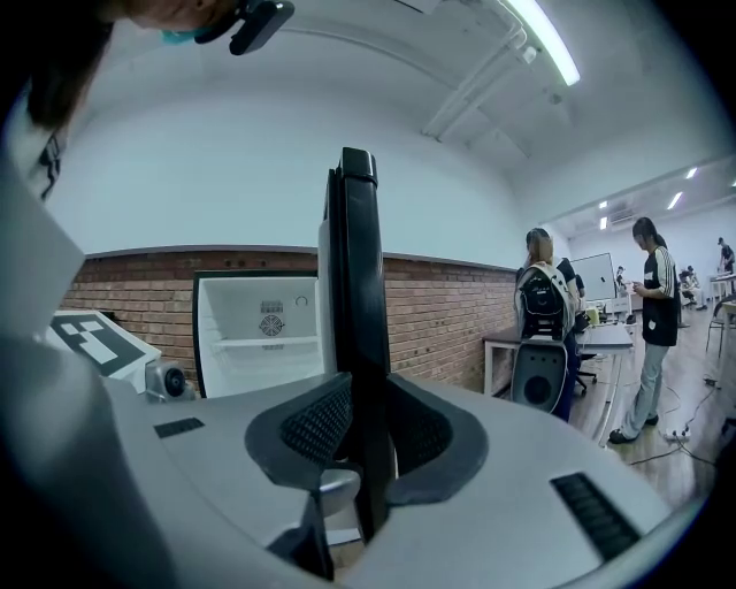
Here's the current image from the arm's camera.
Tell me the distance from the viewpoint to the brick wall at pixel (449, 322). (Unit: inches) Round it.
The brick wall at pixel (449, 322) sits about 51 inches away.

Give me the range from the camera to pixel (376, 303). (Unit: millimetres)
It's 116 millimetres away.

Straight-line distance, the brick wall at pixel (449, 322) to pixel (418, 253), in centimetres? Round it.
About 62 centimetres apart.

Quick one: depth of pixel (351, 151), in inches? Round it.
Close to 5 inches.

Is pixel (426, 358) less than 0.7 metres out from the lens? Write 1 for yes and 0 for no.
0

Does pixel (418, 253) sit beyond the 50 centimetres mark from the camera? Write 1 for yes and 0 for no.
1

